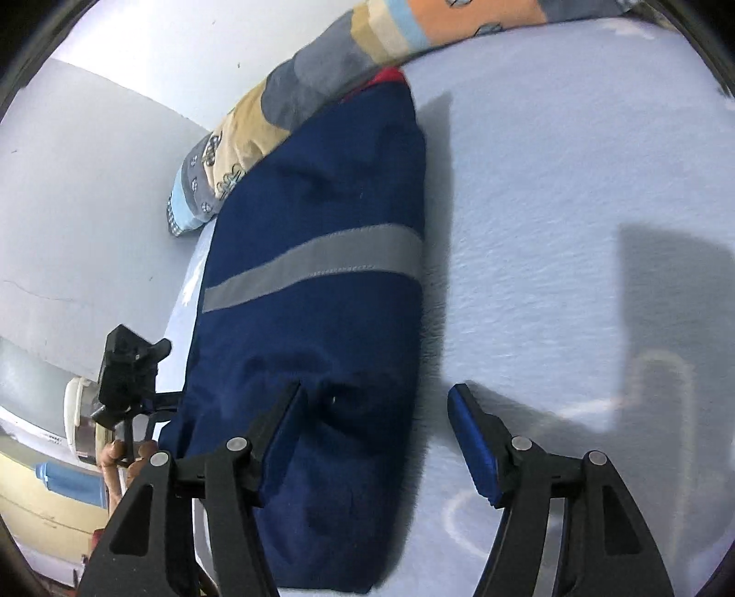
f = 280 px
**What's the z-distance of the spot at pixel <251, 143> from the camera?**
48.7 cm

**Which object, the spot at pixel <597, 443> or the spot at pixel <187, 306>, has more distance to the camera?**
The spot at pixel <187, 306>

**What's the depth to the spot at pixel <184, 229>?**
74.7 cm

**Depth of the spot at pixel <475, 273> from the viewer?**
13.7 cm

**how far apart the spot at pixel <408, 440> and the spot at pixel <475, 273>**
9.0 cm

